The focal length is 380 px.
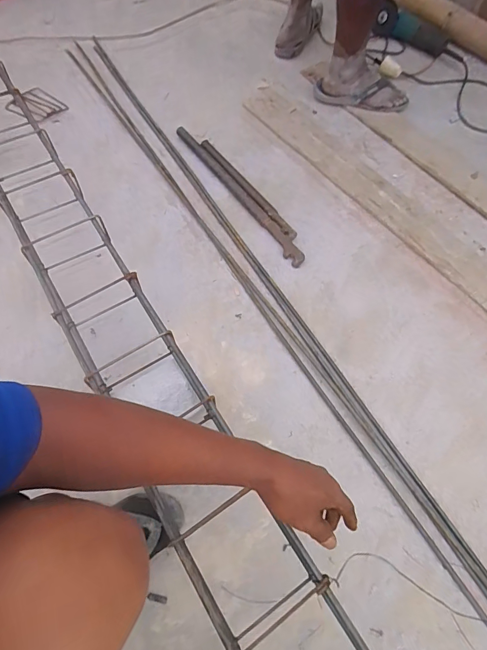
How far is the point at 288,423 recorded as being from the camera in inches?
30.04

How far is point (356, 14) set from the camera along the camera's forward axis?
104.5 cm

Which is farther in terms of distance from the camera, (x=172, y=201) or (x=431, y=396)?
(x=172, y=201)

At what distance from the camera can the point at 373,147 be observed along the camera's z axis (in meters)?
1.18

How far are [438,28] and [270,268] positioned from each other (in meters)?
1.11

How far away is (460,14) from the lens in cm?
129.0

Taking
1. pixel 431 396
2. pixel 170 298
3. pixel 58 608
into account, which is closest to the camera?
pixel 58 608

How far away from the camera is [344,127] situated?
121.9cm

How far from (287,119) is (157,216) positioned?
0.53m

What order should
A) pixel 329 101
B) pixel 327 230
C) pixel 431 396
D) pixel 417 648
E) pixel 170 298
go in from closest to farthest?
pixel 417 648, pixel 431 396, pixel 170 298, pixel 327 230, pixel 329 101

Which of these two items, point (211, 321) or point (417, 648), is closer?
point (417, 648)

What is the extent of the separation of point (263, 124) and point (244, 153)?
13.7 cm

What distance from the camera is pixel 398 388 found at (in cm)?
81.5

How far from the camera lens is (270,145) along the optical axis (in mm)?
1174

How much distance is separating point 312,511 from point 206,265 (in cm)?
67.5

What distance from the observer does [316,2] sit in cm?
140.0

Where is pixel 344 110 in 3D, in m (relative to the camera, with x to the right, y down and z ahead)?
(0.320, -0.682, 1.255)

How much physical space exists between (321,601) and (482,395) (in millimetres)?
521

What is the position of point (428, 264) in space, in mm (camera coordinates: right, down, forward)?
(445, -143, 939)

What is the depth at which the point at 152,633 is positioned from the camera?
1.959 feet

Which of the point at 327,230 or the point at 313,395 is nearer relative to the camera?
the point at 313,395

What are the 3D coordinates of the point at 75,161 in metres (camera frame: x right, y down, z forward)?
(-0.500, -0.482, 1.131)

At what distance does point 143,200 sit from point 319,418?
29.45 inches
